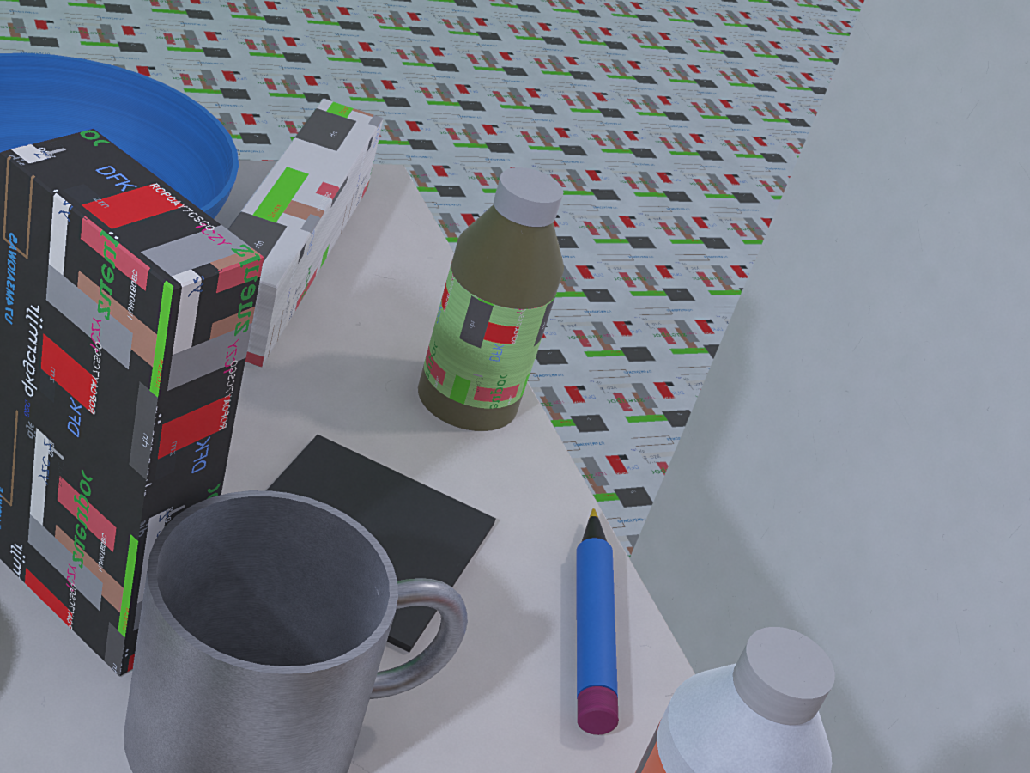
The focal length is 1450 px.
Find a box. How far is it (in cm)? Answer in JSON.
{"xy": [305, 212], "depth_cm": 74.4}
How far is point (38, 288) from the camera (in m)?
0.490
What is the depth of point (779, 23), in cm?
353.5
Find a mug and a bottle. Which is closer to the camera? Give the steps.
Mug: pixel (269, 612), depth: about 55.7 cm
Bottle: pixel (495, 306), depth: about 67.4 cm
Comparison: 55.7 < 67.4
Answer: mug
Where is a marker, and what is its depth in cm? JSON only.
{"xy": [596, 632], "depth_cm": 60.7}
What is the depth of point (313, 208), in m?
0.749
